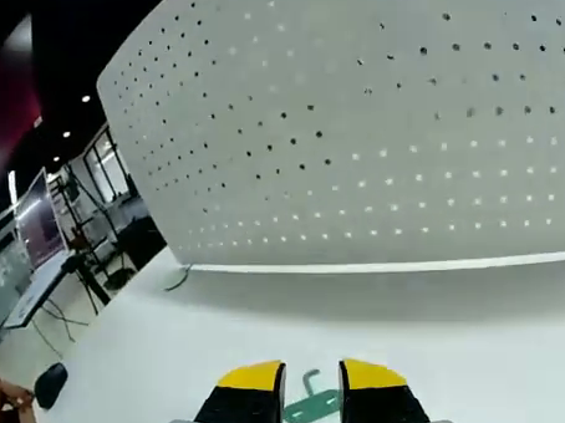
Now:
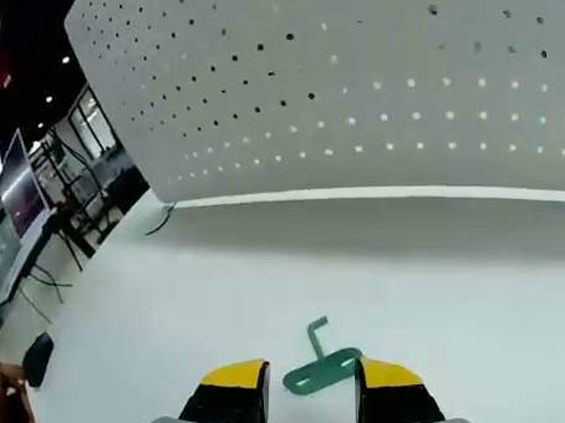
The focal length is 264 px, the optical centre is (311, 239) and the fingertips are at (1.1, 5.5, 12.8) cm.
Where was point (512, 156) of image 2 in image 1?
[501, 231]
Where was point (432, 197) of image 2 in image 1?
[428, 271]
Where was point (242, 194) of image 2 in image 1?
[254, 265]
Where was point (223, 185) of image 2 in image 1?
[237, 254]
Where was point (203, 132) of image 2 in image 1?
[215, 196]
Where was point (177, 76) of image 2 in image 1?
[191, 141]
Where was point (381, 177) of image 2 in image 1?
[382, 254]
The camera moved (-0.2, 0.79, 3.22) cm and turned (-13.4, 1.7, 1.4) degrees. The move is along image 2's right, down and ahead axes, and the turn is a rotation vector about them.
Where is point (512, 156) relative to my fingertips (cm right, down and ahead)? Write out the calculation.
In image 1: (501, 231)
Lens distortion: too large to triangulate
Depth ≈ 15.4 cm
Right of the camera ≈ 15.6 cm
Down from the camera ≈ -6.5 cm
Offset = (right, down, depth) - fingertips = (15.6, -6.5, 15.4) - (1.1, 5.5, 12.8) = (14.5, -12.0, 2.6) cm
Is that point where the fingertips would close? no
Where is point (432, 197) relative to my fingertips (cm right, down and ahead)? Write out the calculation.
In image 1: (428, 271)
Lens distortion: too large to triangulate
Depth ≈ 21.0 cm
Right of the camera ≈ 10.5 cm
Down from the camera ≈ -3.7 cm
Offset = (right, down, depth) - fingertips = (10.5, -3.7, 21.0) - (1.1, 5.5, 12.8) = (9.4, -9.2, 8.2) cm
Is that point where the fingertips would close? no
